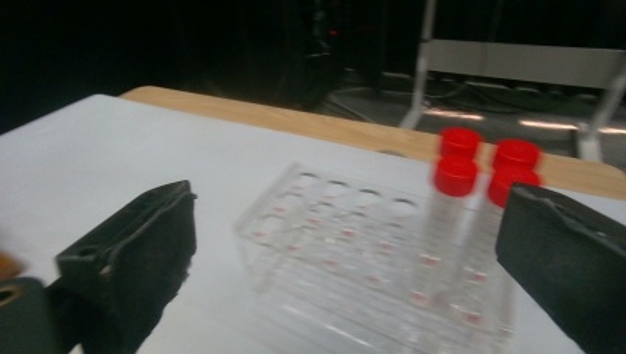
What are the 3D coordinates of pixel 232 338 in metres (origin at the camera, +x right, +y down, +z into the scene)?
(-0.054, 0.111, 0.218)

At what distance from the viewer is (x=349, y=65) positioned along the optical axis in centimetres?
214.9

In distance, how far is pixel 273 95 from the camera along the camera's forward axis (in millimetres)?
1639

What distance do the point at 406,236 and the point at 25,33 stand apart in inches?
50.85

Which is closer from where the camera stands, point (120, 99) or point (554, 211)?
point (554, 211)

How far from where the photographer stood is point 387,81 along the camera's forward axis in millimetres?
2118

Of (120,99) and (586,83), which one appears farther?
(586,83)

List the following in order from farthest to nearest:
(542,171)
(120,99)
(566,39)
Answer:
(566,39) → (120,99) → (542,171)

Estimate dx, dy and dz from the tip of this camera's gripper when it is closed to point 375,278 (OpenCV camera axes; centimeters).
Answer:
(2.5, 4.8, 5.8)

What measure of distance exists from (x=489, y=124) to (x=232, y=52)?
1311mm

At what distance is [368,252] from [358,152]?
0.216 meters

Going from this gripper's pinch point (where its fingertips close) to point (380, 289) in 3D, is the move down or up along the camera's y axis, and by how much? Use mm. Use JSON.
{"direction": "down", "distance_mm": 52}

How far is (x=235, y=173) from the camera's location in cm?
36.8

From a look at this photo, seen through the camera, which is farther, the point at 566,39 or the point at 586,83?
the point at 566,39

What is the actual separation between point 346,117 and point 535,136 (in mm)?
910

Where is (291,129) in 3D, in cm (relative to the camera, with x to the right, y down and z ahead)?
(-3.1, -7.1, 48.3)

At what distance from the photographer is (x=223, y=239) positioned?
290 millimetres

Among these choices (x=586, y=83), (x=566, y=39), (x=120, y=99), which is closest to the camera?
(x=120, y=99)

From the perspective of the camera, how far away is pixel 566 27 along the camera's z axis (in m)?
1.534

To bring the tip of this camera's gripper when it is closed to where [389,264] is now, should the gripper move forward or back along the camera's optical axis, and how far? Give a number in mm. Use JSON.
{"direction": "forward", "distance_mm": 64}

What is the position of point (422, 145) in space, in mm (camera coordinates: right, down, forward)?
(146, -41, 422)

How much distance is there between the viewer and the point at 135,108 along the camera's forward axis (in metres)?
0.532

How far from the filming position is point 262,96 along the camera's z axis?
1.645 meters

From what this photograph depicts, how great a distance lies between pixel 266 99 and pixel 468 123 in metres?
1.036

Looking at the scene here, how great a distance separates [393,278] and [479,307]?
0.135 feet

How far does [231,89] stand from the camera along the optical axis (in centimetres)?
165.3

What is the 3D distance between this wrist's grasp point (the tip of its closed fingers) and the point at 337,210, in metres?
0.100
